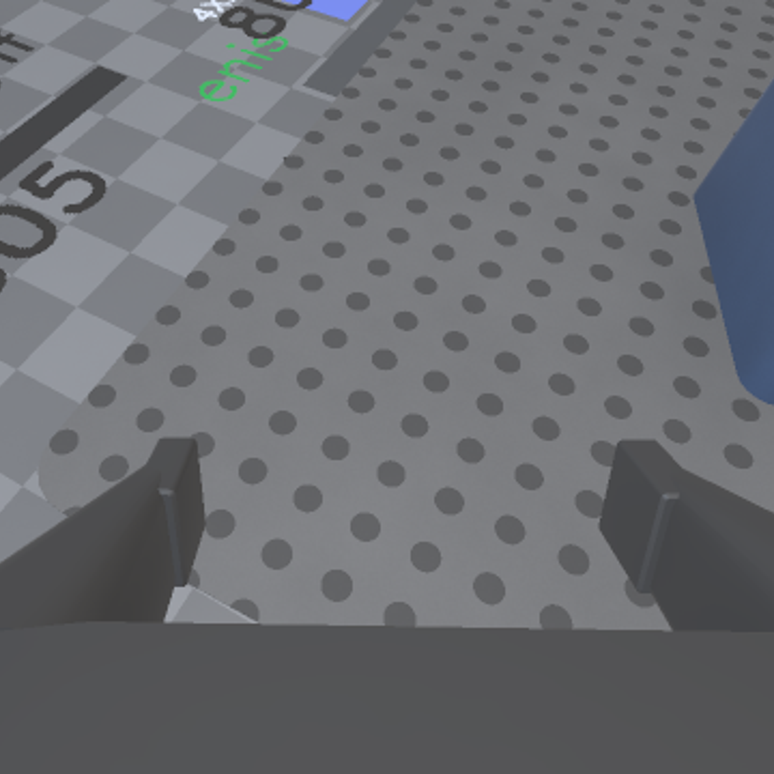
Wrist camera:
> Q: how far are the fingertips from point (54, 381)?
11.3 centimetres.
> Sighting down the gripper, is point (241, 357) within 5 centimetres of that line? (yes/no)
Yes.
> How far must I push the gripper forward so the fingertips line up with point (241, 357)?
7.9 centimetres.
